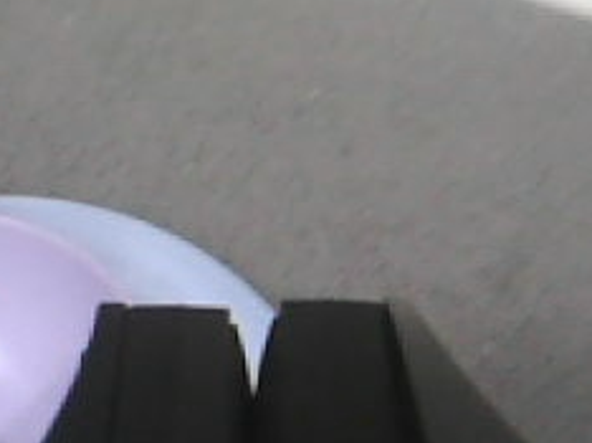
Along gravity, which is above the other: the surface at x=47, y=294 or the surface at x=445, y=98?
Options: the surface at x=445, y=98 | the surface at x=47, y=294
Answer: the surface at x=47, y=294
